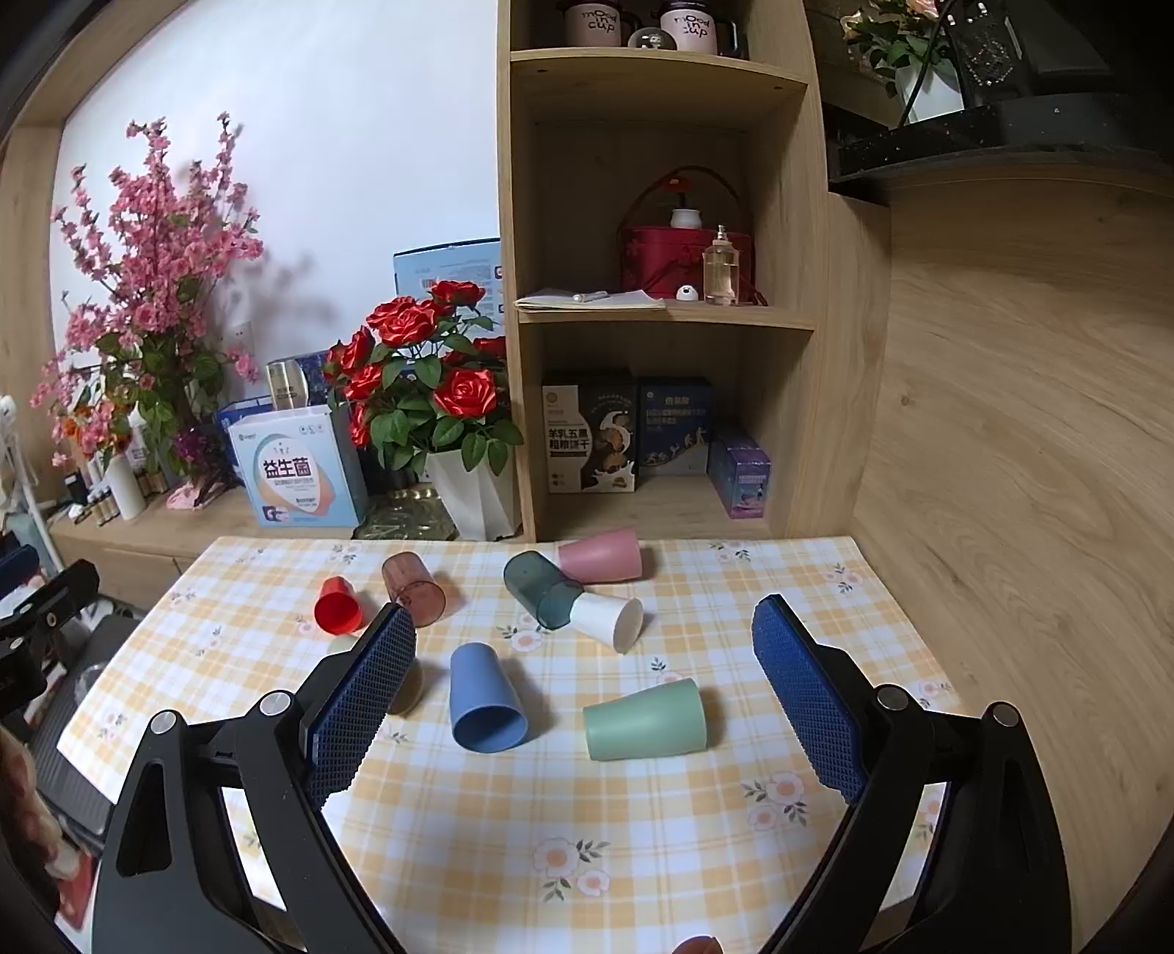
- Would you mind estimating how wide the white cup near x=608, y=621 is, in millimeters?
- 54 mm
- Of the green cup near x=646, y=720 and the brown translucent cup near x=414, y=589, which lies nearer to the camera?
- The green cup
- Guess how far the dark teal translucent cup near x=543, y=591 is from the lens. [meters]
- 0.526 m
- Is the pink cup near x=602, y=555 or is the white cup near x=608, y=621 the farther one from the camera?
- The pink cup
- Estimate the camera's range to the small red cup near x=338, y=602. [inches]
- 21.6 in
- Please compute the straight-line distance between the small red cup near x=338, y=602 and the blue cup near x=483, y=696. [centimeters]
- 30.3 cm
